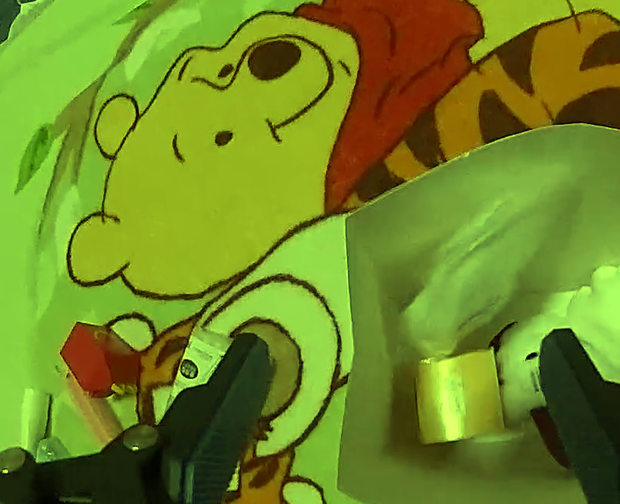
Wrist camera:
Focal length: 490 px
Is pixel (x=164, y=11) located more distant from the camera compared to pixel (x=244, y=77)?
yes
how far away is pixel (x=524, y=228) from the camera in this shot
8.7 in
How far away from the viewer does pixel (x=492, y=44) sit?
15.1 in
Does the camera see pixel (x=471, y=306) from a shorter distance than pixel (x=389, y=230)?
no
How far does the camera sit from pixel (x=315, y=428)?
13.3 in
